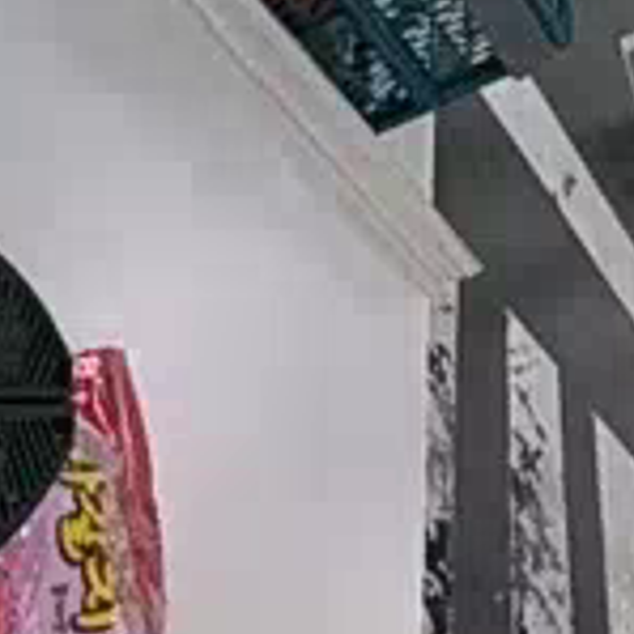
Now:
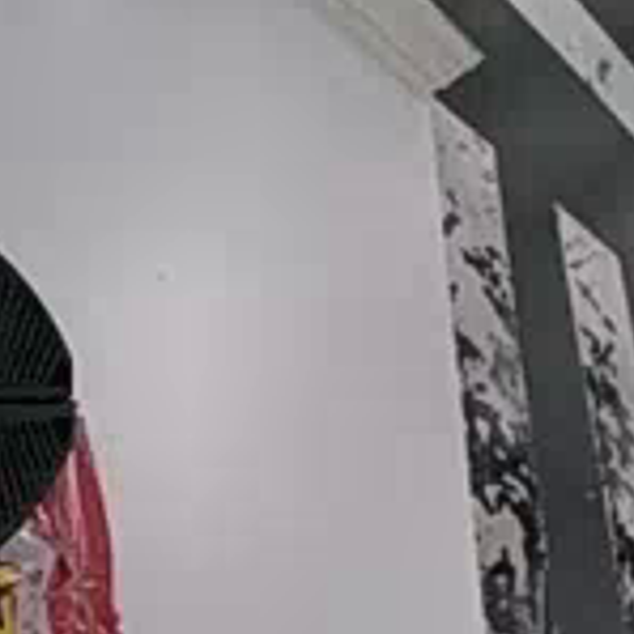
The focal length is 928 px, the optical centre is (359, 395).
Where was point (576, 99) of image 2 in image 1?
[539, 207]
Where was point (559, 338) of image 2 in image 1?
[492, 439]
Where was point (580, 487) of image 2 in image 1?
[491, 588]
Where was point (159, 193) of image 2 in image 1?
[209, 398]
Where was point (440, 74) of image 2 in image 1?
[441, 273]
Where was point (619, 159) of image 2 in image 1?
[571, 272]
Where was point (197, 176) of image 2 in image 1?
[240, 380]
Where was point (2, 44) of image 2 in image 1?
[108, 272]
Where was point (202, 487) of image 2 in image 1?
out of view
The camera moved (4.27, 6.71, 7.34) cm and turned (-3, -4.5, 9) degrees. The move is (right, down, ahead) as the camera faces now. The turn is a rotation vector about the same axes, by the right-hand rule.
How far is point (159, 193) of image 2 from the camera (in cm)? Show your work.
Same point in image 1: (209, 398)
Lens distortion: small
Without the rotation = (209, 398) rotated by (3, 4.5, -9) degrees = (281, 367)
Parallax in y = 367 - 193 = 174 px
Pixels from centre = 367 - 395 = -28 px
Depth = (focal length × move down - pixels from centre × move ahead) / parallax = (928 × 6.71 - (-28) × 7.34) / 174 = (6226.88 - (-205.52)) / 174 = 6432.4 / 174 = 37.0 cm
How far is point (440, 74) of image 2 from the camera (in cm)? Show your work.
Same point in image 1: (441, 273)
Lens distortion: small
Without the rotation = (441, 273) rotated by (3, 4.5, -9) degrees = (491, 205)
Parallax in y = 205 - 74 = 131 px
Pixels from centre = 205 - 395 = -190 px
Depth = (focal length × move down - pixels from centre × move ahead) / parallax = (928 × 6.71 - (-190) × 7.34) / 131 = (6226.88 - (-1394.6)) / 131 = 7621.48 / 131 = 58.2 cm
